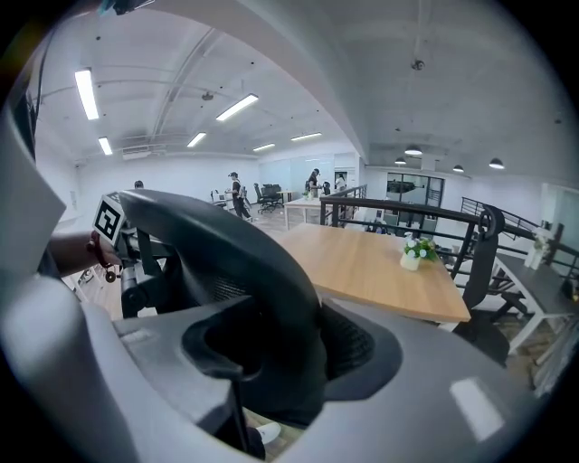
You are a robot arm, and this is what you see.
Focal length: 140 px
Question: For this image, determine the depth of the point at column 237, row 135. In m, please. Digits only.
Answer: 5.05

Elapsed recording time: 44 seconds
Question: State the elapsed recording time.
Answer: The elapsed recording time is 44 seconds.

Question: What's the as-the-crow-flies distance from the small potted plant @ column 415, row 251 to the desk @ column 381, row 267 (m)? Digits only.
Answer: 0.20

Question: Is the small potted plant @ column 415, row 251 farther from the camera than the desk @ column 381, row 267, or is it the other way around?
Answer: desk

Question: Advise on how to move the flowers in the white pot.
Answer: Grip the pot gently and keep it upright.

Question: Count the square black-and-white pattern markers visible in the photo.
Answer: There is one black-and-white marker, on the left side.

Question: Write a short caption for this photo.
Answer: A wide-angle view past a dark gripper shows a bright, open office with tables, chairs and people in the background.

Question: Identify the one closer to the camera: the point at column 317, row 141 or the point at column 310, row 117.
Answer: point at column 310, row 117

